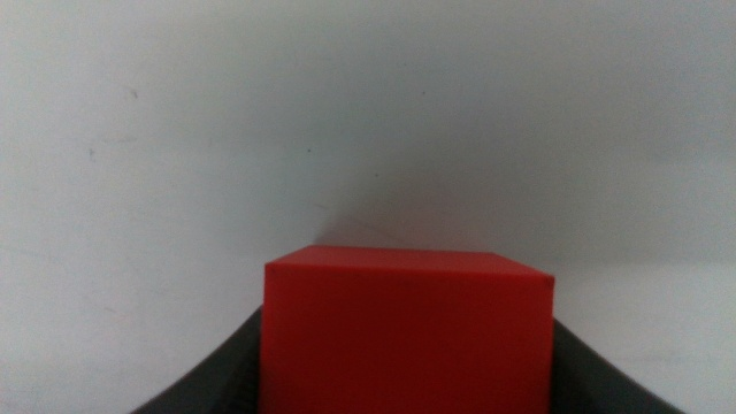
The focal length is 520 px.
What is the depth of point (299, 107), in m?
0.145
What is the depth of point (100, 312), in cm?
14.9
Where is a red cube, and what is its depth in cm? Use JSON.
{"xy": [407, 331], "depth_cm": 9.5}
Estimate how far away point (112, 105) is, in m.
0.147
